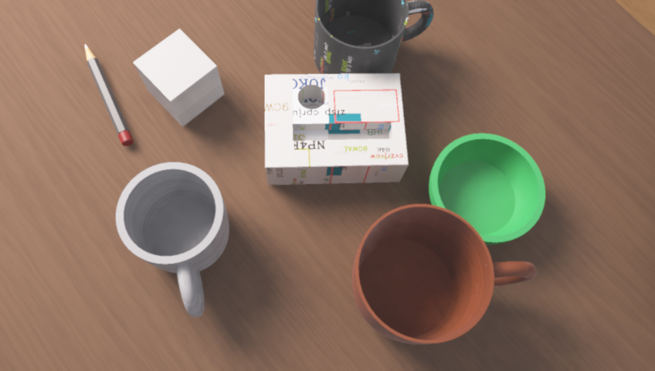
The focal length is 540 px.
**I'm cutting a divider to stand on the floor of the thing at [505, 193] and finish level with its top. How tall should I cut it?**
approximately 27 mm

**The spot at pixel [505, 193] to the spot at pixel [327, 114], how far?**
approximately 156 mm

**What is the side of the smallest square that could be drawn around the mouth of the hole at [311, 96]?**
approximately 22 mm

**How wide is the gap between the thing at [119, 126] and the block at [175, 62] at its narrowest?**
approximately 27 mm

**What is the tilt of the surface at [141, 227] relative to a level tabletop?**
approximately 86 deg

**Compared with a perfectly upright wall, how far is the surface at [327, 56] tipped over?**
approximately 0 deg

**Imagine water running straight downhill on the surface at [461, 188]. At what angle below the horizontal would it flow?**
approximately 0 deg

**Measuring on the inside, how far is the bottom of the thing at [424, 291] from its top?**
approximately 70 mm

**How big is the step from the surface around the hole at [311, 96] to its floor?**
approximately 22 mm

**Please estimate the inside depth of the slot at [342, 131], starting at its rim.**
approximately 12 mm

